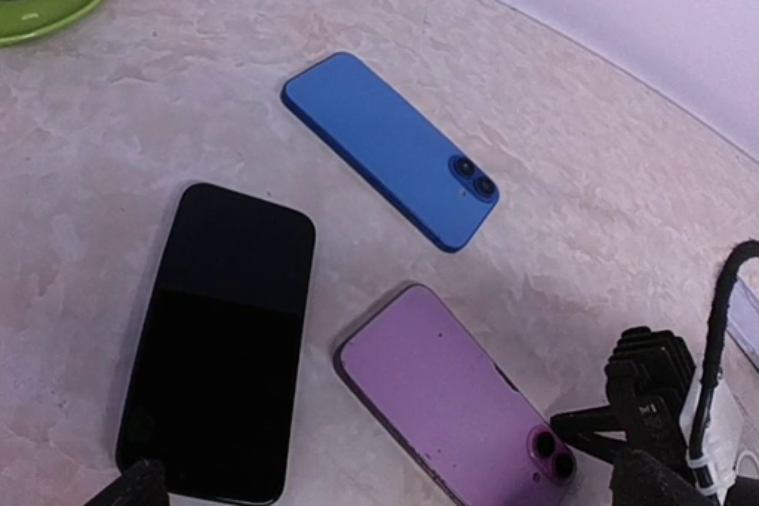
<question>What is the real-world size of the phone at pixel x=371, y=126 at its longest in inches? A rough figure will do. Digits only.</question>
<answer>6</answer>
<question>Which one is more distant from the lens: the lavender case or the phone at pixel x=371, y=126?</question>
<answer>phone</answer>
